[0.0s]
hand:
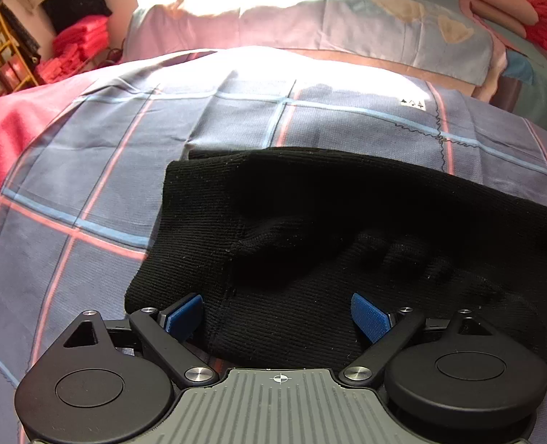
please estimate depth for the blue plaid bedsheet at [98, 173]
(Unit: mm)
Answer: 225 mm from the camera.
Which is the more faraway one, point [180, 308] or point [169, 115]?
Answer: point [169, 115]
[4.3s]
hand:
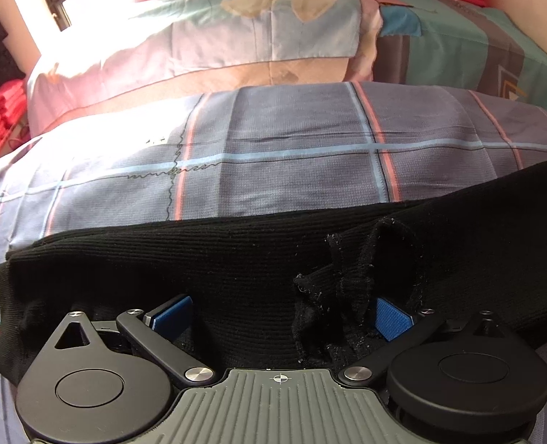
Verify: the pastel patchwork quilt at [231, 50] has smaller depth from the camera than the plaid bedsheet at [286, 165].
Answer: No
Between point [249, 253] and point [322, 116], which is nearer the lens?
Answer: Point [249, 253] sits closer.
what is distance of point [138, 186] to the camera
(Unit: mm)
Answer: 210 mm from the camera.
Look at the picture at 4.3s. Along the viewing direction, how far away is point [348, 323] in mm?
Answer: 131 mm or so.
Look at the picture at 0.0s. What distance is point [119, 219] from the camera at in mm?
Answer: Depth: 201 mm.
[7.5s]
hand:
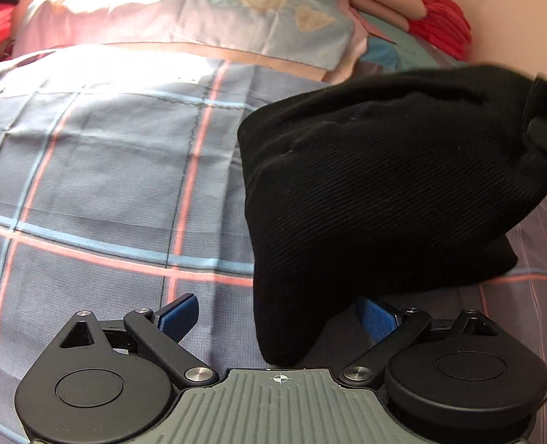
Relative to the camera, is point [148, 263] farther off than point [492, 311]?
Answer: No
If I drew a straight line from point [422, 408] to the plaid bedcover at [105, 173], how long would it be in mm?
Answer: Roughly 248 mm in a straight line.
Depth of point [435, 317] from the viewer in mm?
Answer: Looks like 207 mm.
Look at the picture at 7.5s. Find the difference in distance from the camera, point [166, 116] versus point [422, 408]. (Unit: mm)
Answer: Point [166, 116] sits 191 mm further back.
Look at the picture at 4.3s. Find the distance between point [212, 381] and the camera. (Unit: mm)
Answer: The depth is 62 mm.
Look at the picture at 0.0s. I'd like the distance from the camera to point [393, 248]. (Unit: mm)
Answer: Around 163 mm.
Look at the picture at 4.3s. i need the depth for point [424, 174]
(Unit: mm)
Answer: Roughly 180 mm from the viewpoint.
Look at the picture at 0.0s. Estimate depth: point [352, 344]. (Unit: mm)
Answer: Its depth is about 144 mm.
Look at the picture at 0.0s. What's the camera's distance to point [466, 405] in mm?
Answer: I'd estimate 37 mm.
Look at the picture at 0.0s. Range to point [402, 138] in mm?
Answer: Around 213 mm.
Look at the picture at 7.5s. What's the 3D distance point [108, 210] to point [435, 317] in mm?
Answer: Close to 297 mm.
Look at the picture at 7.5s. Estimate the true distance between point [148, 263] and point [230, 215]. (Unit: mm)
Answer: About 73 mm.
